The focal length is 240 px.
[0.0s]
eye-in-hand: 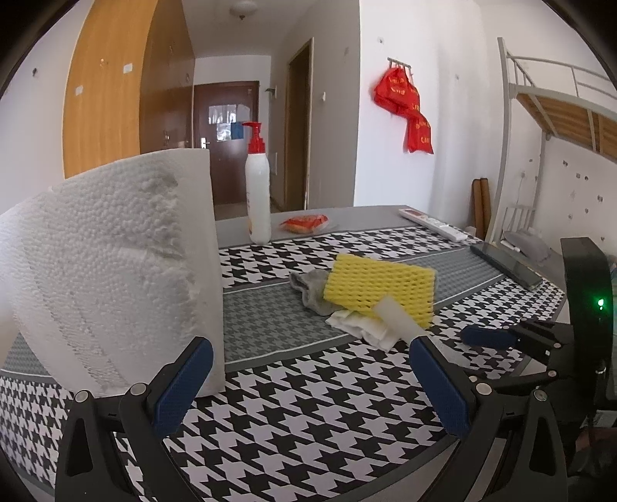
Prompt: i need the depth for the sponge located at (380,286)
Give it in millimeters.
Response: 234

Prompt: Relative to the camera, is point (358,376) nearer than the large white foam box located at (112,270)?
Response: No

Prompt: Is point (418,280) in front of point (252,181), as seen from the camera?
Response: Yes

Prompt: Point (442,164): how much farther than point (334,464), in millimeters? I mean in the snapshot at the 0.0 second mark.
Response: 1445

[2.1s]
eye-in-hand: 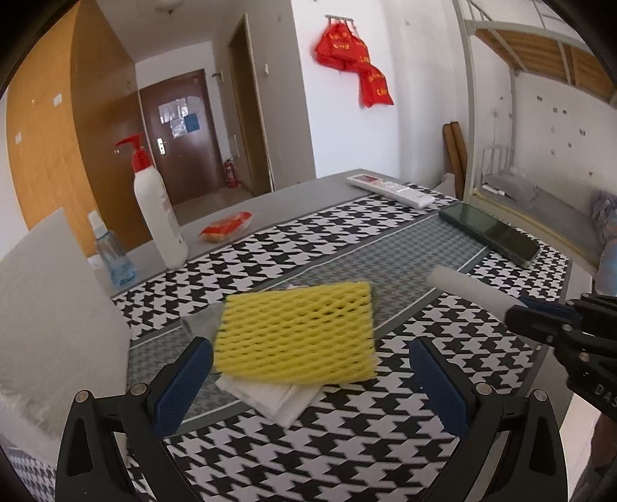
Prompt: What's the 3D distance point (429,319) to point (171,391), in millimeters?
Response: 193

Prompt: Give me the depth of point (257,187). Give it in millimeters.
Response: 2691

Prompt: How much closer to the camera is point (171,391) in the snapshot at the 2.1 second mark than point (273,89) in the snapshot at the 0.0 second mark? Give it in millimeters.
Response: 2632

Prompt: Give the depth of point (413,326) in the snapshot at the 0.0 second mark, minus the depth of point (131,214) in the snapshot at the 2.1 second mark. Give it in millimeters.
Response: -1252

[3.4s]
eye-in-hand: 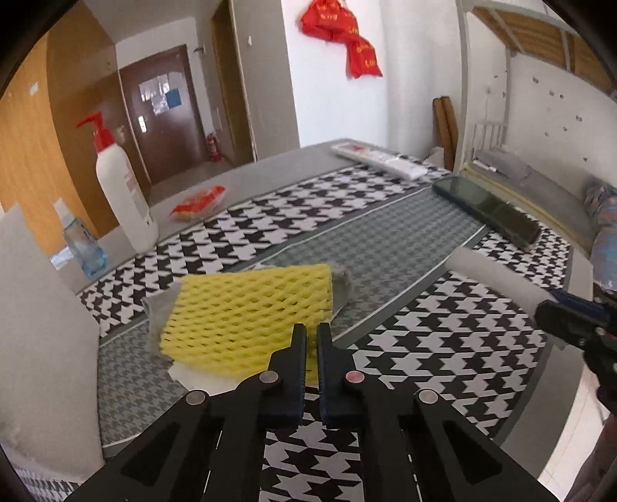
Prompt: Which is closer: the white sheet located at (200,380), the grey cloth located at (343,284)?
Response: white sheet

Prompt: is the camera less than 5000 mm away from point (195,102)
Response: Yes

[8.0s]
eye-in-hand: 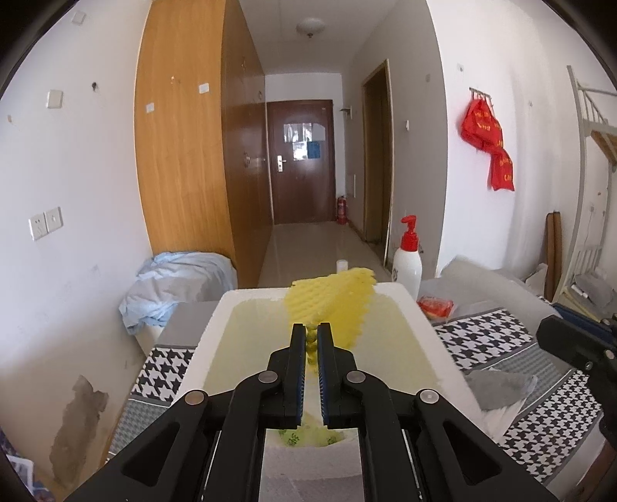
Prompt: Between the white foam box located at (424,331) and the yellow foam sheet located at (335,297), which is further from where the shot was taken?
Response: white foam box

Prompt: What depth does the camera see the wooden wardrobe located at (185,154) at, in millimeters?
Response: 1090

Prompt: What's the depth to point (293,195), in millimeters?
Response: 3678

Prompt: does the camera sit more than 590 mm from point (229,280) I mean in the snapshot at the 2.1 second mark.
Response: No

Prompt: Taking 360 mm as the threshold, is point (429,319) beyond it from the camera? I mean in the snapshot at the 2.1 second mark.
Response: No

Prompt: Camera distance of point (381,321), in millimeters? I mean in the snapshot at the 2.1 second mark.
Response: 191

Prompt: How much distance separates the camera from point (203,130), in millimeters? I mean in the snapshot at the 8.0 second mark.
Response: 1047

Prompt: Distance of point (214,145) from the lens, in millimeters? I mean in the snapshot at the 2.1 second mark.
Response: 3086

